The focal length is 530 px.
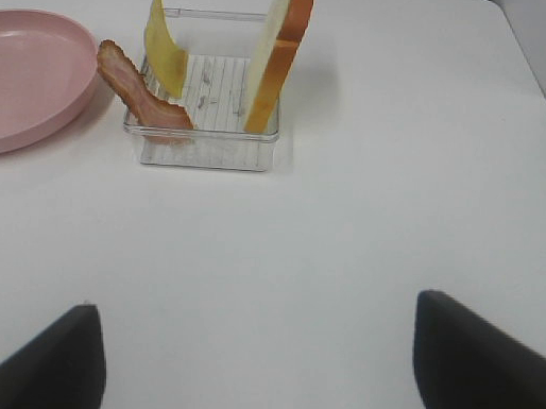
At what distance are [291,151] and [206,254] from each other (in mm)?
137

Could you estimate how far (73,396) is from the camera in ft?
0.328

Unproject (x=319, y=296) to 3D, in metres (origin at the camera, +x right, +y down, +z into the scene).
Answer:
(0.034, 0.068, 0.397)

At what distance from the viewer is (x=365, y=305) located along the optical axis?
39.4 cm

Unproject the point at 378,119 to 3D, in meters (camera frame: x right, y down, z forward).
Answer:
(0.104, -0.084, 0.527)

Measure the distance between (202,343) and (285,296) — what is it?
7.0 centimetres

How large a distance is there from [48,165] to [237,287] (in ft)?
0.689

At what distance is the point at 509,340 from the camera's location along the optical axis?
9.5cm

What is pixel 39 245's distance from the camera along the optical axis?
16.22 inches

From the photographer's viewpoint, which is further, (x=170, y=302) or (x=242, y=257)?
(x=242, y=257)

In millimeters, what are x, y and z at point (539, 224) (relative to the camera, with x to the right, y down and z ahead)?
(220, 17, 453)

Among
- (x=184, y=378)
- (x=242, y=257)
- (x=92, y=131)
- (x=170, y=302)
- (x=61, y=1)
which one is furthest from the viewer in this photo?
(x=61, y=1)

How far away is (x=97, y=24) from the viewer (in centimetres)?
60.3

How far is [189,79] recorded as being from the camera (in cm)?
55.3

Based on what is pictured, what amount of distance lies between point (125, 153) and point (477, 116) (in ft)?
1.125

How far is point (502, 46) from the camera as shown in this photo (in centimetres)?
61.4

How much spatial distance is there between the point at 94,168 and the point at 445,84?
36.6 centimetres

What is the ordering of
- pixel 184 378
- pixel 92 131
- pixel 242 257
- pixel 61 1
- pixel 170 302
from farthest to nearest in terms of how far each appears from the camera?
pixel 61 1
pixel 92 131
pixel 242 257
pixel 170 302
pixel 184 378

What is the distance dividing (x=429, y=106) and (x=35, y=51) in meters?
0.415

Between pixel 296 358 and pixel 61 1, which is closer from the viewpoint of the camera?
pixel 296 358

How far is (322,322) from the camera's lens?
1.259ft

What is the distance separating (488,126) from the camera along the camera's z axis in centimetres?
52.7

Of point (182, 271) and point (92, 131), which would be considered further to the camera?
point (92, 131)
